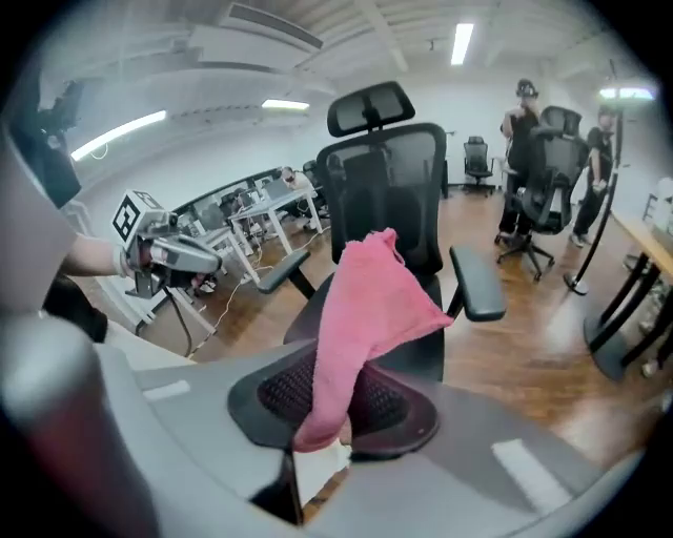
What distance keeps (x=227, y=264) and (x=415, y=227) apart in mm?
3152

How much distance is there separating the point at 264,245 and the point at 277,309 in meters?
1.920

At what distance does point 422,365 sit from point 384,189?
0.546 metres

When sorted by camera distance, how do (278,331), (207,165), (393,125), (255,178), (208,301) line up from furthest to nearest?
(255,178)
(207,165)
(208,301)
(278,331)
(393,125)

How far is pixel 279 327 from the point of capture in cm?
121.6

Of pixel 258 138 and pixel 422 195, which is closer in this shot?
pixel 422 195

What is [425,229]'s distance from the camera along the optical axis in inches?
19.47

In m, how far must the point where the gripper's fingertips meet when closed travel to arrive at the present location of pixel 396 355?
0.331

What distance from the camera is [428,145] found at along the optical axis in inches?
15.63

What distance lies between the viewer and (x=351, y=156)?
1.746 feet

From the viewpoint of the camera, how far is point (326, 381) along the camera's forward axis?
0.077 meters

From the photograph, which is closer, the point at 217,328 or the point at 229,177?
the point at 217,328

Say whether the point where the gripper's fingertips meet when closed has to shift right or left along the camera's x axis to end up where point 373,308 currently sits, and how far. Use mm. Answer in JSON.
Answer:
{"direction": "right", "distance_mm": 27}

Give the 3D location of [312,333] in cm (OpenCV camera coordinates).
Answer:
(-7.7, 21.6, 49.3)

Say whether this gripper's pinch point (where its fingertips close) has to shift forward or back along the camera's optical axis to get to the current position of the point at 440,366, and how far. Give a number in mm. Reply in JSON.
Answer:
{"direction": "forward", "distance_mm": 179}

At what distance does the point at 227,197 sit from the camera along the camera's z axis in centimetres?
277.5

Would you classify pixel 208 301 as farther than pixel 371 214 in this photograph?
Yes

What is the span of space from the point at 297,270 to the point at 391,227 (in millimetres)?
382

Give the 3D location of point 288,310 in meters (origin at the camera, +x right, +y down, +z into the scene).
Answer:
(-0.425, 0.382, 1.349)

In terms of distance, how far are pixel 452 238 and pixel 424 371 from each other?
1.813 meters

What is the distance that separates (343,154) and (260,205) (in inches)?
70.63

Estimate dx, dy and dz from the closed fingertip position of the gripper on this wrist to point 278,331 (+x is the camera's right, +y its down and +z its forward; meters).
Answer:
(-0.464, 0.464, 1.079)

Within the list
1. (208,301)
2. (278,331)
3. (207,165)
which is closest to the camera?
(278,331)

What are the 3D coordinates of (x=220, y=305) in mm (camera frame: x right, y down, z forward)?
(-1431, 464, 1671)

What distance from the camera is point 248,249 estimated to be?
2.689 metres

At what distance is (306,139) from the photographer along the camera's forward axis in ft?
12.082

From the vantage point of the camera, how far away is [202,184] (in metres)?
2.544
